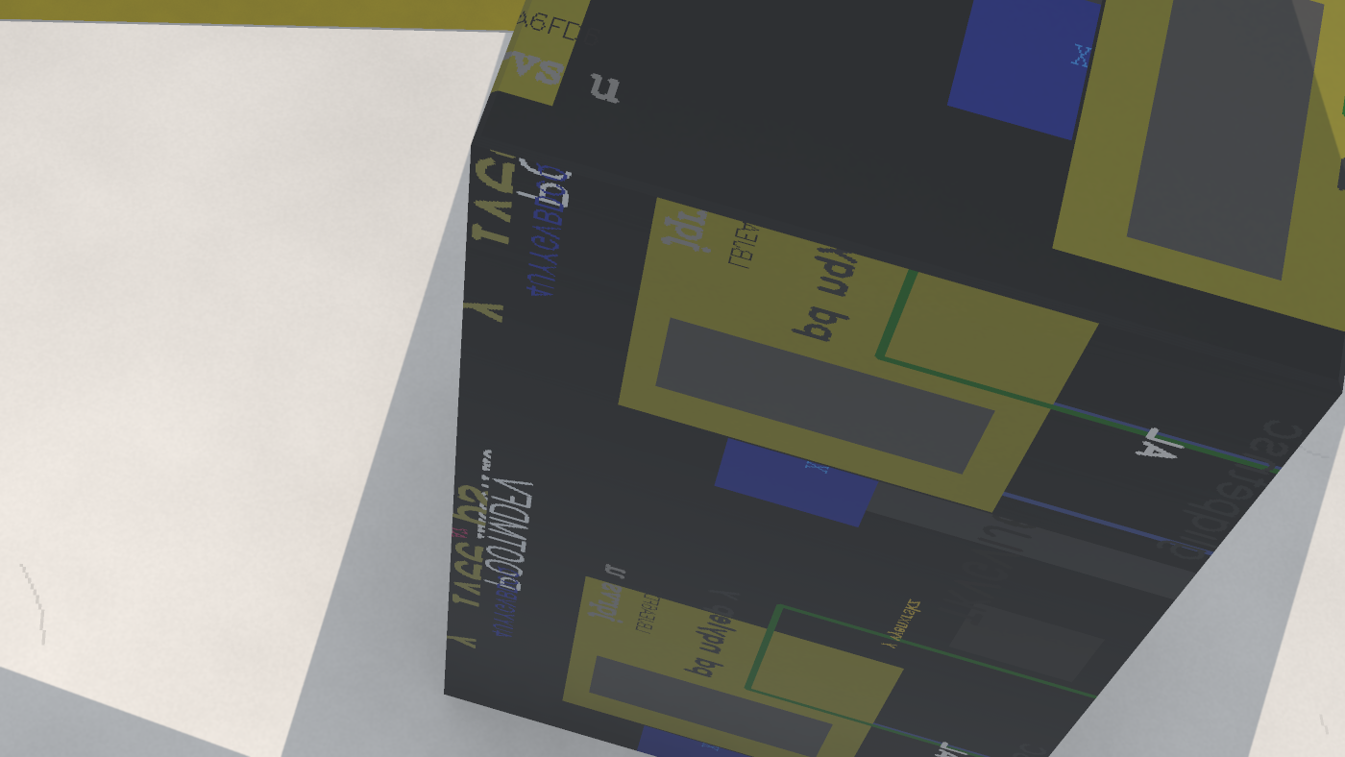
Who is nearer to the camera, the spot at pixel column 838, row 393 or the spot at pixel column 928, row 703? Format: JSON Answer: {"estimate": "spot at pixel column 838, row 393"}
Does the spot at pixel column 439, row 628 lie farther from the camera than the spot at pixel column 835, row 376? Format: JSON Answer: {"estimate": true}
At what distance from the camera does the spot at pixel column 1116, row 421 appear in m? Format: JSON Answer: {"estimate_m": 0.241}
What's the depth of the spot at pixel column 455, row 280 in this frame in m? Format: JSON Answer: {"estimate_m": 0.411}
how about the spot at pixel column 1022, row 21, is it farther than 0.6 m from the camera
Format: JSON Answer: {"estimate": false}
